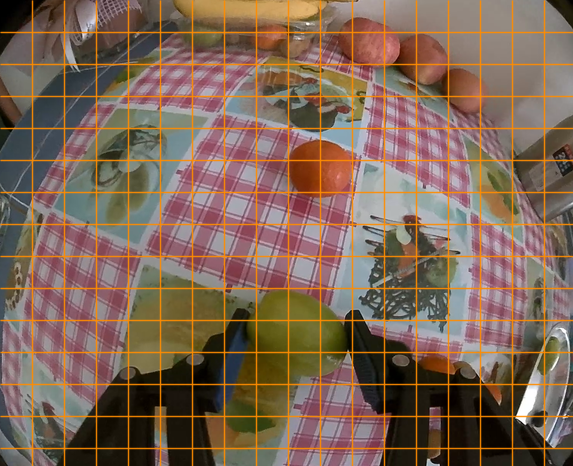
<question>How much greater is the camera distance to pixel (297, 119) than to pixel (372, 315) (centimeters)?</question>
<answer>It's 4.0 cm farther away.</answer>
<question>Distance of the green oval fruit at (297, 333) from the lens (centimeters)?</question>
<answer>9.0 cm, roughly.</answer>
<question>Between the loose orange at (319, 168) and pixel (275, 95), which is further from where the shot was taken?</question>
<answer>Pixel (275, 95), by depth.</answer>
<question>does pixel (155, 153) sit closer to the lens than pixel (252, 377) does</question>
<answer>No</answer>
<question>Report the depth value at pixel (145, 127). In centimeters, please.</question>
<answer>About 16.0 cm.</answer>
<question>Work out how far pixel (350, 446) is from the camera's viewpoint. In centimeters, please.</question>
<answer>Around 10.2 cm.</answer>
